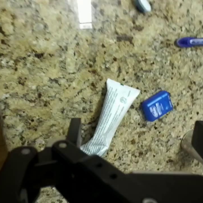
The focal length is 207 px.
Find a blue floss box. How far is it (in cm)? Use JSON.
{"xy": [157, 106], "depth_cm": 35.6}
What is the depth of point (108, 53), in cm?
31.0
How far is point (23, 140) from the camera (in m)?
0.302
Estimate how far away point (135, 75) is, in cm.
33.9
